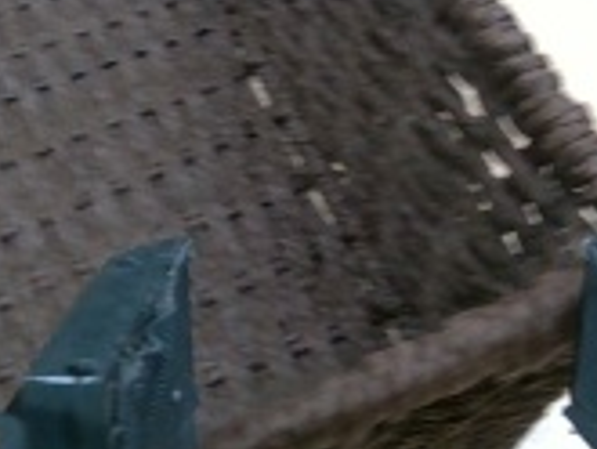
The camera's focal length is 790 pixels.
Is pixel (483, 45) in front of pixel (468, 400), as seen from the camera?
no

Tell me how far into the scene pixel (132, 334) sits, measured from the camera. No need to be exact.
0.08 metres

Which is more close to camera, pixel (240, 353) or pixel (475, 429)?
pixel (475, 429)

